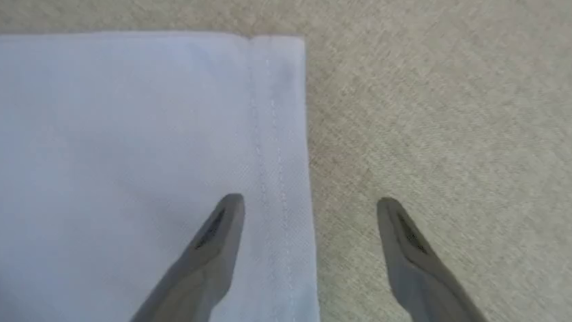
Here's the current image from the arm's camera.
closest to cam between the stitched hem at (281, 237) and the surface at (214, 249)?
The surface at (214, 249)
How far away does the surface at (519, 183) sit from the point where this was shot?
Approx. 0.137 metres
Tell me the distance from the camera to the surface at (295, 82).
Approx. 0.120 metres
In this picture, how far from the camera is the surface at (133, 50)?
Approx. 0.112 metres
Give the depth of the surface at (551, 125) relative to the camera.
Approx. 0.140 metres
Give me the range from the camera to the surface at (416, 248).
Approx. 0.084 metres
Estimate the camera's range to the surface at (119, 85).
Approx. 0.112 metres
